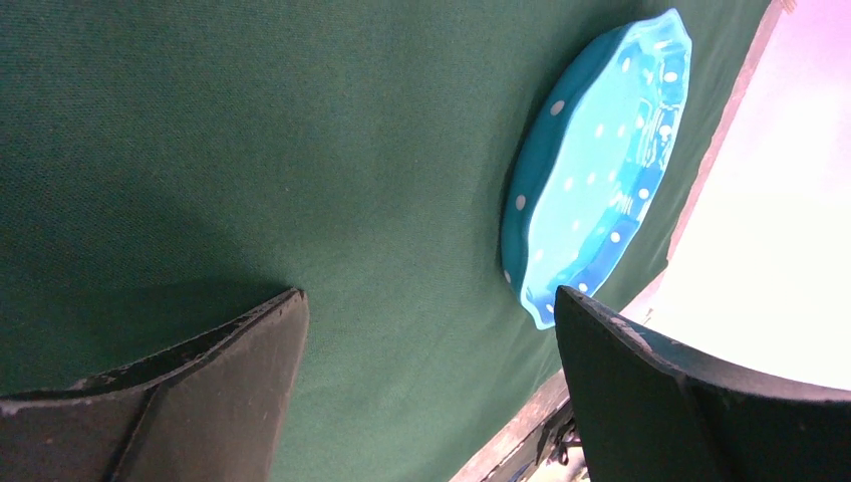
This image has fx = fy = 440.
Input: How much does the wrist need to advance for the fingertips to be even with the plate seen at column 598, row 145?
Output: 130 millimetres
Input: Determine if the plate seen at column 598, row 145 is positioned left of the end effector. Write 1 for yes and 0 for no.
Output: 0
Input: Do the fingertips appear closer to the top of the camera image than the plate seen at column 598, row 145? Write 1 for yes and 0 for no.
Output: 0
